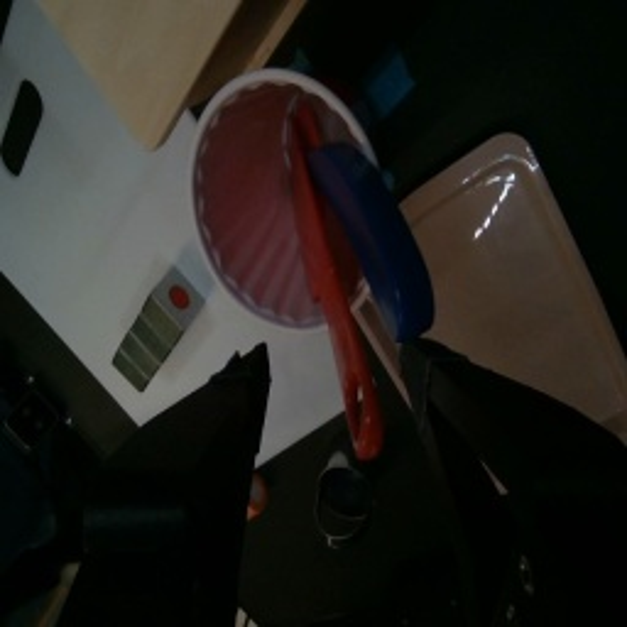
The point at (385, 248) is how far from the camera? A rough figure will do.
138 mm.

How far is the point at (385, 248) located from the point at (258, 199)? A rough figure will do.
118 mm.

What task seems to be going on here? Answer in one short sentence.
The gripper seems to be reaching towards a red utensil and a blue object at a bowl-like container, perhaps to pick one up or having just put one down.

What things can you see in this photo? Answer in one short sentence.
There is a bowl-like container with a wavy inside, a red utensil, a blue curved object, a pale tray, a white board, a small block with a red dot, a wooden object, a small dark cup-like object and black gripper fingers.

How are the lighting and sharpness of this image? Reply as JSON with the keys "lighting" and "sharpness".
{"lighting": "dim", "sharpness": "slightly soft"}

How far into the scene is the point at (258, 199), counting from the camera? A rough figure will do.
234 mm.

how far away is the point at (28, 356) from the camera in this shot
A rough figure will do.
455 mm.

